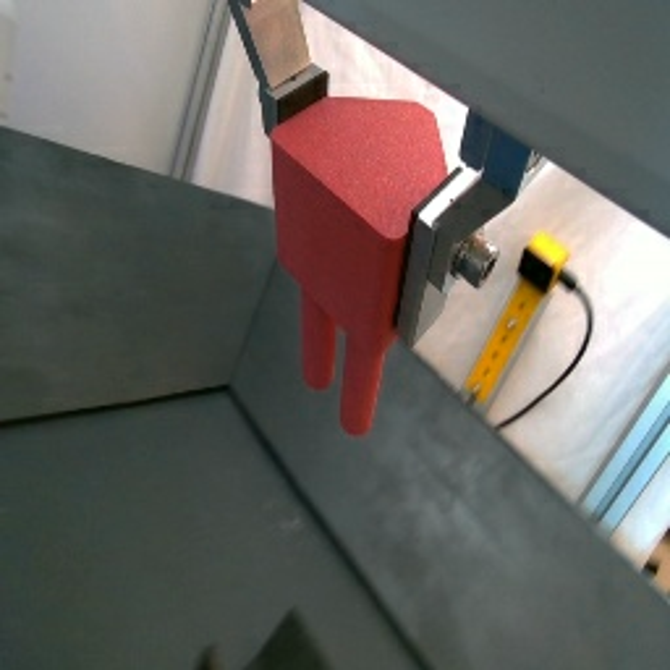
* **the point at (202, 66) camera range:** 90.5cm
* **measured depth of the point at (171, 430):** 46.4cm
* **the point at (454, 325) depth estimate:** 60.9cm
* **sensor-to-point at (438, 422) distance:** 50.0cm
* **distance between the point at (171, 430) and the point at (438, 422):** 31.5cm
